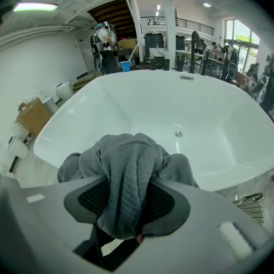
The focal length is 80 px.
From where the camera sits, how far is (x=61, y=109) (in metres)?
0.296

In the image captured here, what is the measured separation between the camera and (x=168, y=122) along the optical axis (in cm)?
73.2

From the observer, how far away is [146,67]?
1947 mm

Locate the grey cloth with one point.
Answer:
(131, 157)

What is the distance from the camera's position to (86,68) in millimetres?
2605

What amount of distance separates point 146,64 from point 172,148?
2620 millimetres

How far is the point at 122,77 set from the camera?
1.663 ft

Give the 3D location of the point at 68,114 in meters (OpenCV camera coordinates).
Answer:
(-0.359, -0.118, 0.331)

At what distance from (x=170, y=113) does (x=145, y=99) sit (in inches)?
9.81

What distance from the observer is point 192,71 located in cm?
43.0

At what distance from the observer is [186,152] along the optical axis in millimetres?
616

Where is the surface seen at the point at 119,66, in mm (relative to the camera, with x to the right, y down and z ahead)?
(-482, -2111, 1879)

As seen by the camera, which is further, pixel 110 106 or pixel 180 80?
pixel 110 106

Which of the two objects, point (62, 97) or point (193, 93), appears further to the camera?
point (62, 97)

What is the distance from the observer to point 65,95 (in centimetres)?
175.5

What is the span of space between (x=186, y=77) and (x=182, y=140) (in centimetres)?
50.2

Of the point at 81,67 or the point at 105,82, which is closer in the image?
the point at 105,82

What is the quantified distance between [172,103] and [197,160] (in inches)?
19.82
